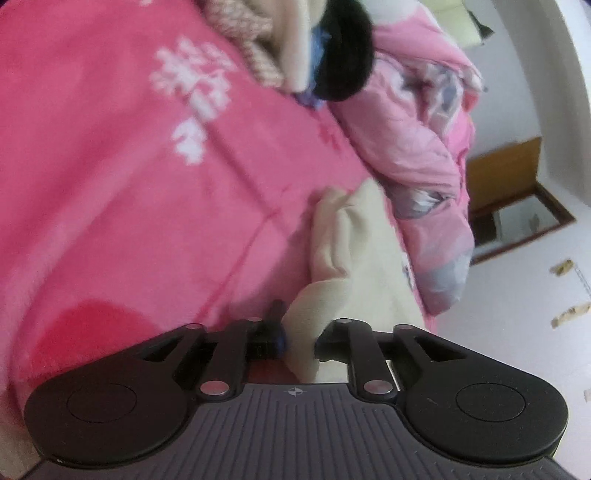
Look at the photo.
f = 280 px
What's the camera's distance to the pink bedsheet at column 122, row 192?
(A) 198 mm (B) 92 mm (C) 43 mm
(B)
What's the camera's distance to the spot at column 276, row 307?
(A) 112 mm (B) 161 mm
(B)
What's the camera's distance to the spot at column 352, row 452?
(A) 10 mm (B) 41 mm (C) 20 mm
(B)
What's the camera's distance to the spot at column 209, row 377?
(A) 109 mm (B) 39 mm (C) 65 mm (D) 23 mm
(C)
